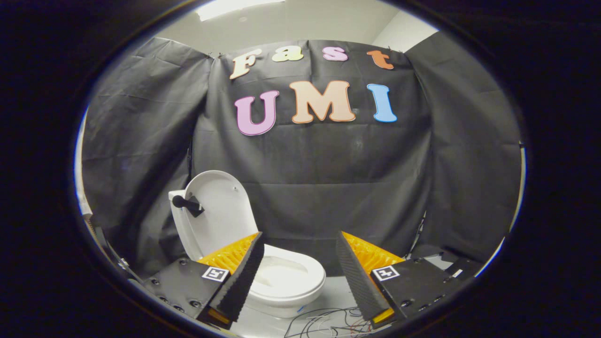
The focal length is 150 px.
Question: What is the true 3D distance from the spot at pixel (235, 83) to the bowl @ (286, 277)?
Answer: Approximately 50.2 in.

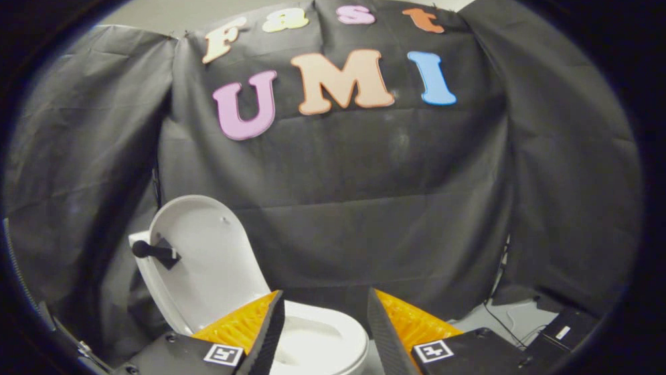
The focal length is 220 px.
Question: What is the true 3D distance from the black cloth wall @ (364, 213) to the spot at pixel (342, 221)?
Answer: Approximately 3.4 in.

